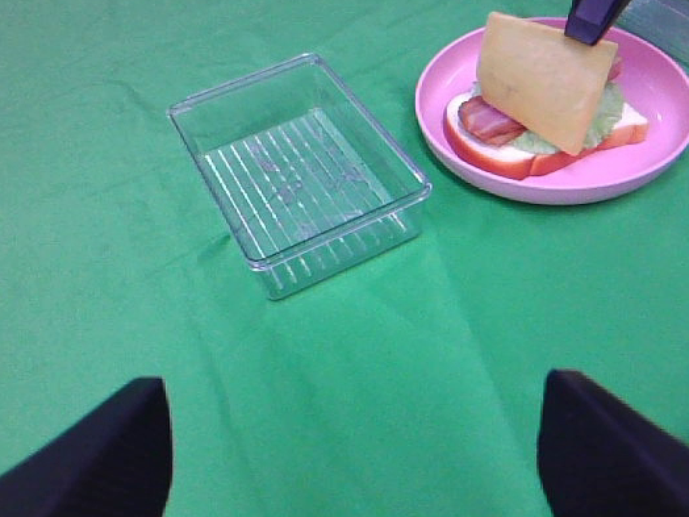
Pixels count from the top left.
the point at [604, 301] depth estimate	0.417 m
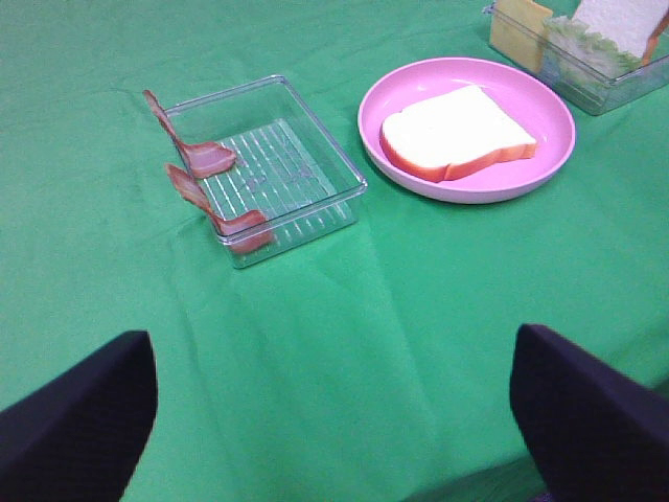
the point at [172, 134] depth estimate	0.482 m
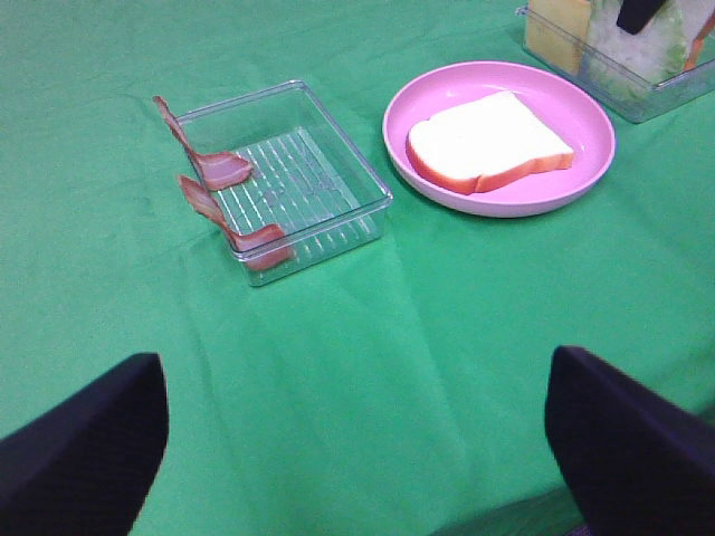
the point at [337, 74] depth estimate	0.636 m
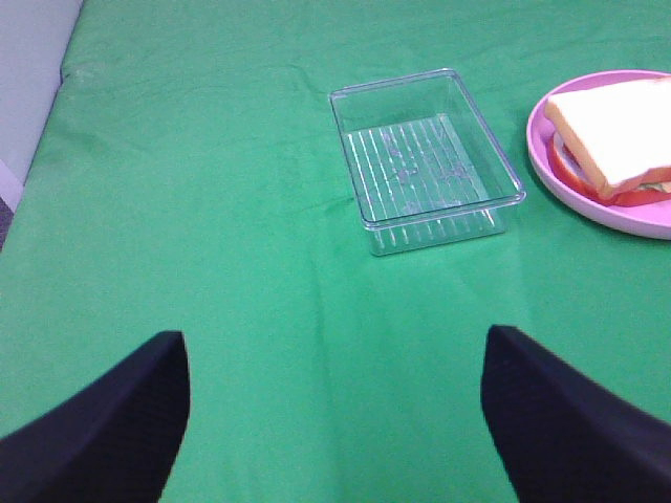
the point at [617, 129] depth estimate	0.451 m
